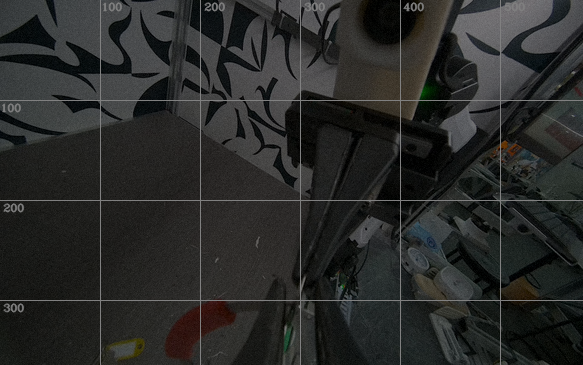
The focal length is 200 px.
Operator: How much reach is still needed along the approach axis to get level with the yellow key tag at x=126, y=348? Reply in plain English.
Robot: 10.6 centimetres.
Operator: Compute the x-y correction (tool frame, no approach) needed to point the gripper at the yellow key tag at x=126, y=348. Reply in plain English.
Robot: About 25.6 centimetres to the left and 26.5 centimetres down.
